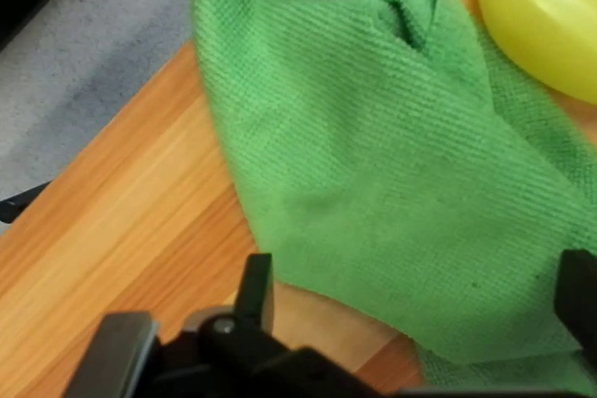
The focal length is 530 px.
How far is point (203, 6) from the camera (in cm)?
17.3
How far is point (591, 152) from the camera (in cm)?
18.4
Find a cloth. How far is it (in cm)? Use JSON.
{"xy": [423, 181], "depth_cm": 17.2}
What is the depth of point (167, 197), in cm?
19.6
